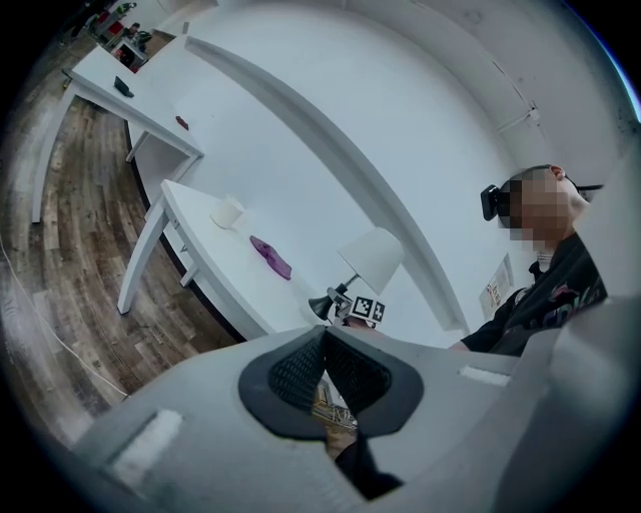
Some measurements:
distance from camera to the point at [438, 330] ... 99.2 cm
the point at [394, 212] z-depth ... 87.6 cm
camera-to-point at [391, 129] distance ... 70.7 cm
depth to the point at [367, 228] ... 90.4 cm
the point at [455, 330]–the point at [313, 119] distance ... 192.6 cm
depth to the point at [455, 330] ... 95.3 cm
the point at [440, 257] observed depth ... 78.4 cm
